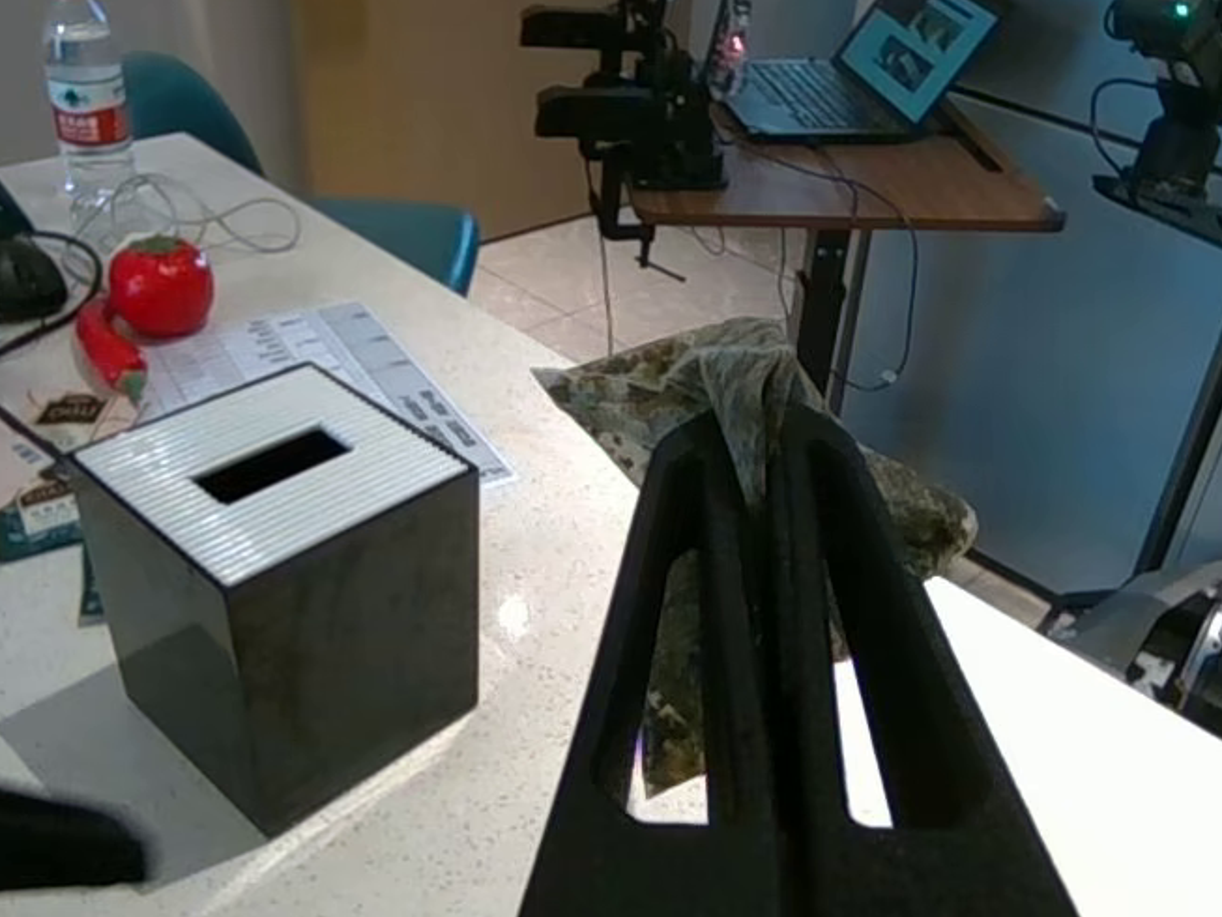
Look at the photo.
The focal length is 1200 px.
What's the actual width across the grey slotted box at pixel (279,509), in millimeters? Number only. 199
